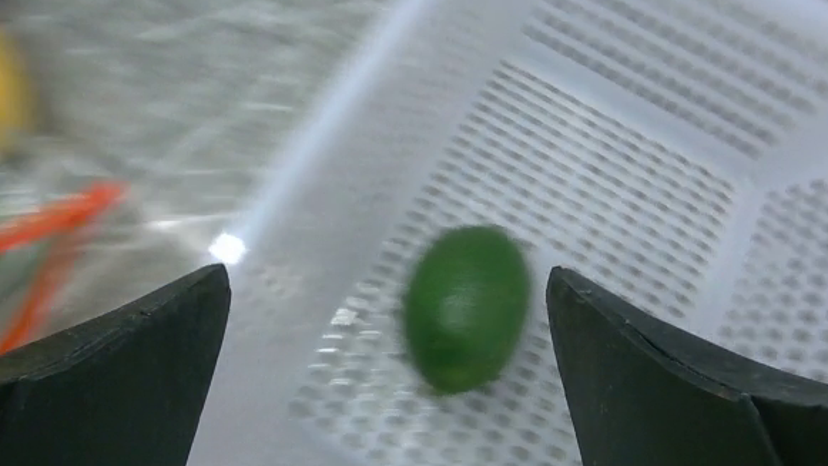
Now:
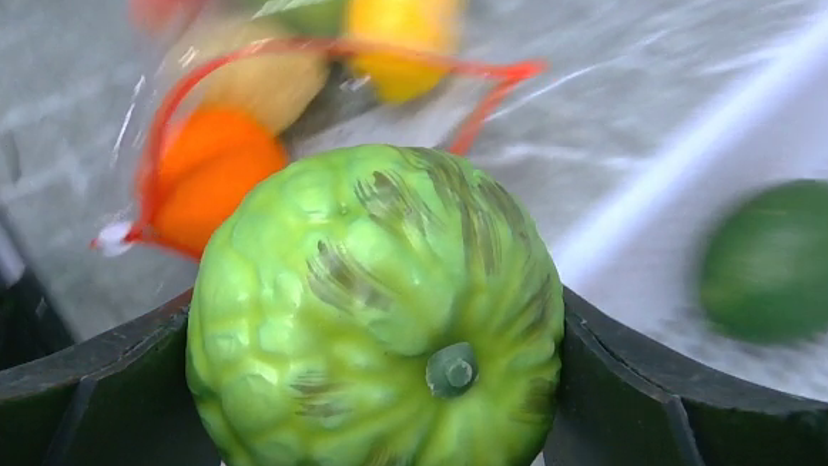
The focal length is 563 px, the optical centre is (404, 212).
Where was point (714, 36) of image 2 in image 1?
[327, 64]
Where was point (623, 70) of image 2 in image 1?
[247, 116]
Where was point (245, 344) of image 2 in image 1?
moved
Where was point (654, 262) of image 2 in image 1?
[308, 306]
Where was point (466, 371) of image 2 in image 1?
moved
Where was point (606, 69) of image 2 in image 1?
[230, 118]
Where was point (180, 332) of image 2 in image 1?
on the gripper
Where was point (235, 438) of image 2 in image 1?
moved
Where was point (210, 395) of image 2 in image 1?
on the gripper
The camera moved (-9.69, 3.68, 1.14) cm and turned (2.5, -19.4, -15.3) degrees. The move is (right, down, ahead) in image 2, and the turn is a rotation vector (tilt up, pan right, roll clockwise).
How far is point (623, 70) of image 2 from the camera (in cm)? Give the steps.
Same point in image 1: (247, 116)
Lens distortion: small
Without the rotation = (247, 116) rotated by (-2.5, 19.4, 15.3) degrees = (466, 132)
Parallax in x = 466 - 623 = -157 px
Pixels from centre = 466 - 404 = 62 px
Depth = (focal length · move right - pixels from centre · move ahead) / parallax = (563 · (-9.69) - 62 · 1.14) / (-157) = (-5455.47 - 70.68) / (-157) = -5526.15 / (-157) = 35.2 cm
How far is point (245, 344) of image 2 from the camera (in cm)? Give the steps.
Same point in image 1: it moved, so can't triangulate
Depth by eye ≈ 8.8 cm
